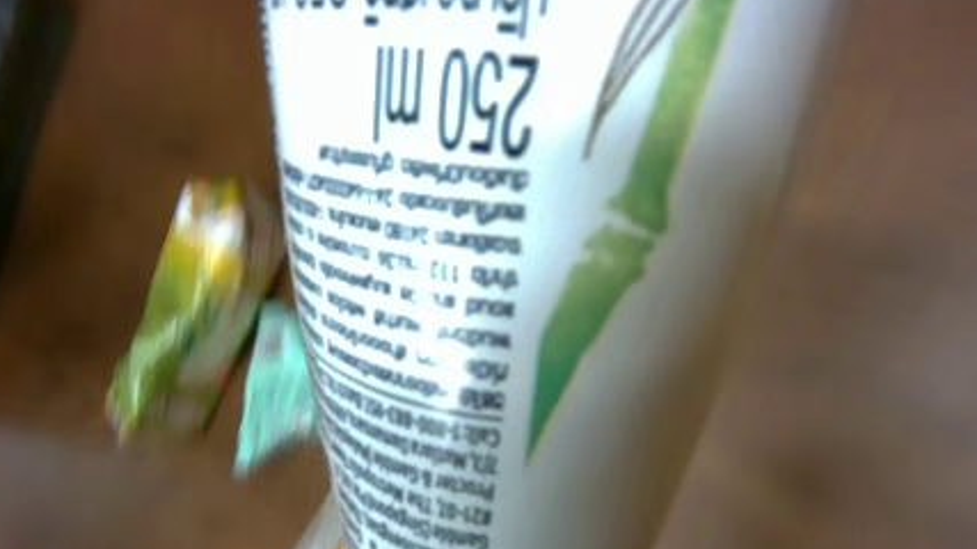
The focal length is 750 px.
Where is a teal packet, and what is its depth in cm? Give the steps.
Pixel: (280, 419)
Edge pixels: (274, 454), (294, 313)
Size in the image = sqrt((294 - 274)^2 + (454 - 313)^2) = 142 px
Real size ≈ 7.3 cm
Distance from the camera = focal length * real size / size in the image = 750 * 7.3 / 142 = 38.6 cm
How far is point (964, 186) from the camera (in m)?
0.277
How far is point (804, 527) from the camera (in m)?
0.285
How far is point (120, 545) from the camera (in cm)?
45.3
